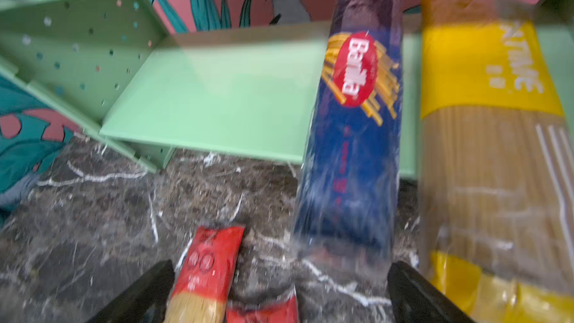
Question: Does the TCP fall short of the blue Barilla pack at x=349, y=183 after 6cm along its heading? Yes or no?
Answer: No

Question: Vertically, in the gripper's view, how far is the blue Barilla pack at x=349, y=183 from the jaws' center line?
Answer: 1.3cm up

Question: Would the gripper have to move left or right to meet the blue Barilla pack at x=349, y=183?
Answer: Right

